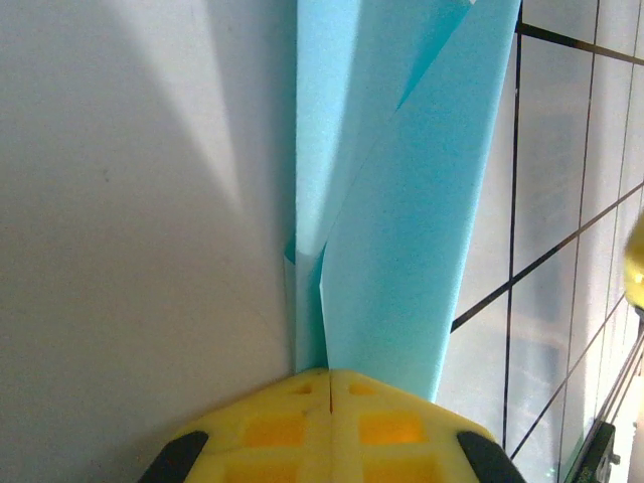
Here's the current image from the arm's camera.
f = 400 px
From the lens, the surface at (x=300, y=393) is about 0.079 meters away.
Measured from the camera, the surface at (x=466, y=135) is 0.099 meters away.
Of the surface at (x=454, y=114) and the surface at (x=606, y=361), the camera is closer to the surface at (x=454, y=114).
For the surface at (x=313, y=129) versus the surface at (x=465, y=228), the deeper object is the surface at (x=465, y=228).
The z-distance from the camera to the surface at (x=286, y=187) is 0.081 meters.
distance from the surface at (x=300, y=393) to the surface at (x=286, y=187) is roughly 0.041 meters
